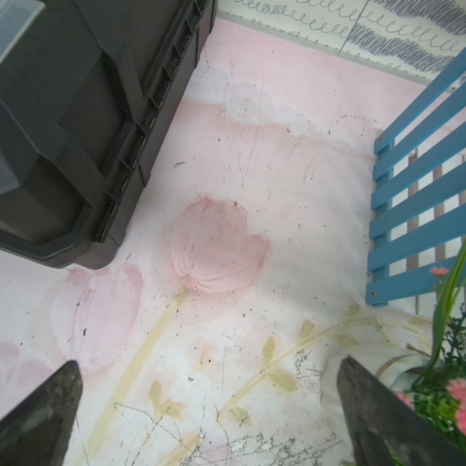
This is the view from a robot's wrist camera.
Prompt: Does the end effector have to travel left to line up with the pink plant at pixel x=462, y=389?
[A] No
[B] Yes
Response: A

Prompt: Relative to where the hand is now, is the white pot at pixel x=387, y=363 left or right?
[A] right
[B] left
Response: A

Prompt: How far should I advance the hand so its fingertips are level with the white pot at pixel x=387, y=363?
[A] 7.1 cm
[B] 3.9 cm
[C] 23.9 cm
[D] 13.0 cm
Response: A

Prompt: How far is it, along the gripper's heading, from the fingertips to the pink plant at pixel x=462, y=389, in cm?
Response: 0.7 cm.

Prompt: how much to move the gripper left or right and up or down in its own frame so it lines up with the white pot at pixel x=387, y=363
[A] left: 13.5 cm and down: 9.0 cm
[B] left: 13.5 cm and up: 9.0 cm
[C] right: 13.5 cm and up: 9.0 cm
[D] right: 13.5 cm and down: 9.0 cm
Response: D

